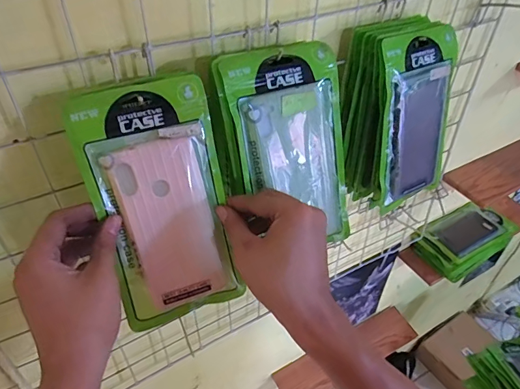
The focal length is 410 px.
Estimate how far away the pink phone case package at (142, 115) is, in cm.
35.4
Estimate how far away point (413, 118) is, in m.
0.477
